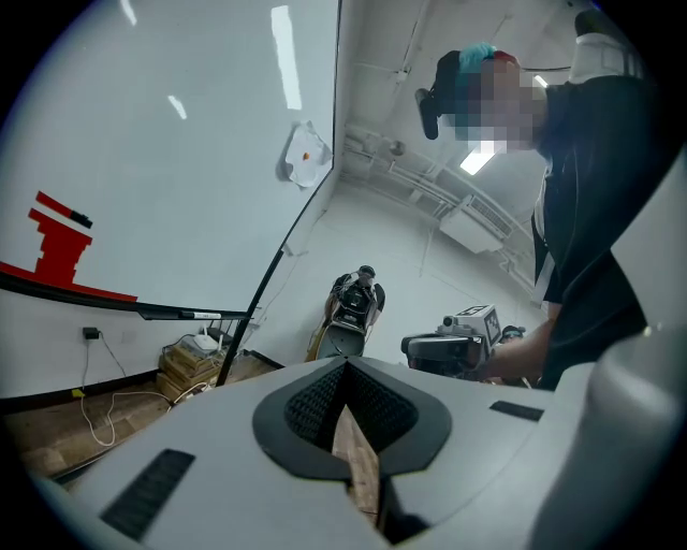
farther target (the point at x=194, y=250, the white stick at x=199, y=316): white stick at x=199, y=316
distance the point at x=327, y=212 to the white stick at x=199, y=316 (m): 2.32
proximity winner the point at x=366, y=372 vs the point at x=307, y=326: point at x=366, y=372
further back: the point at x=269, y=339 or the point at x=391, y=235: point at x=391, y=235
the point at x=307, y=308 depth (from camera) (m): 2.14
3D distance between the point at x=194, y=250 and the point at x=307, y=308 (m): 1.90
